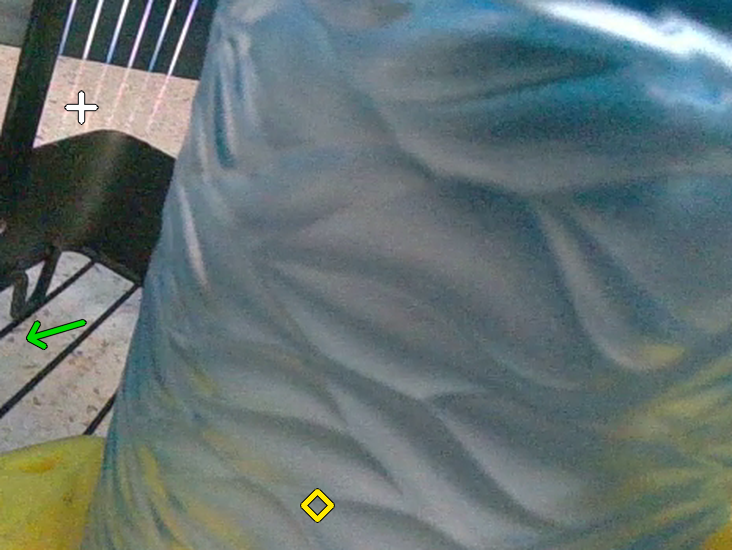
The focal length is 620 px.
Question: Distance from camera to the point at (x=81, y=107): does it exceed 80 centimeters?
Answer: no

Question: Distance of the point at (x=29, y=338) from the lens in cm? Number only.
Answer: 20.3

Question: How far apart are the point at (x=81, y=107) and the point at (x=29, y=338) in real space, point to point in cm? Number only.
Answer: 20.9

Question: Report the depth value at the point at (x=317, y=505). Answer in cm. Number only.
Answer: 6.2

